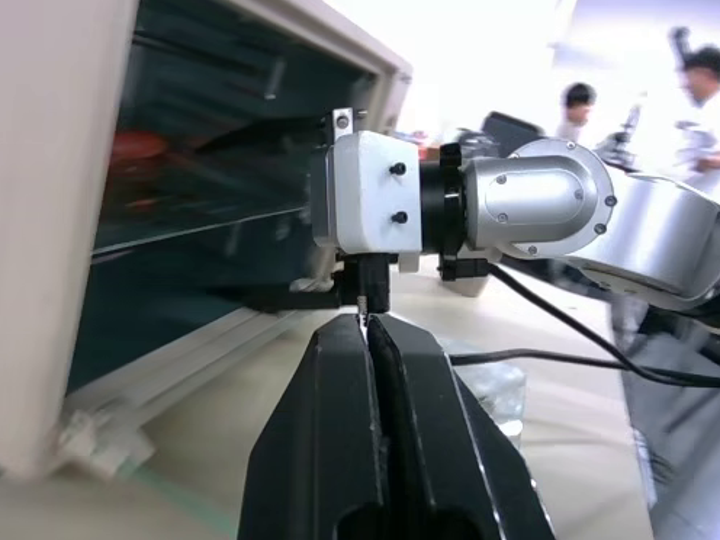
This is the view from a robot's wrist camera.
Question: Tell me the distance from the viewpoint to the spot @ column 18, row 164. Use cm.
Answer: The photo places the spot @ column 18, row 164 at a depth of 14.7 cm.

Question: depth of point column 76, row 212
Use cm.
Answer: From the viewpoint of this photo, point column 76, row 212 is 14.8 cm away.

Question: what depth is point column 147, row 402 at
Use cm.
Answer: In camera coordinates, point column 147, row 402 has a depth of 21.1 cm.

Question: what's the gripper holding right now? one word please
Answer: nothing

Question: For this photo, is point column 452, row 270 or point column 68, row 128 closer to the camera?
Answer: Out of point column 452, row 270 and point column 68, row 128, closest to the camera is point column 68, row 128.

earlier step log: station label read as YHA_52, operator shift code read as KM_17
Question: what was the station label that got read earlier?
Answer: the station label was YHA_52.

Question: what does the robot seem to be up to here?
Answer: it looks like a robot arm is working at the open front of a white cabinet-like appliance, though the exact task isn't clear.

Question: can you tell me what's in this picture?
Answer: a wrist camera view of a dark gripper, with a silver and white robot arm next to a white-framed unit with a dark glassy front, on a pale table with blurry people in the background.

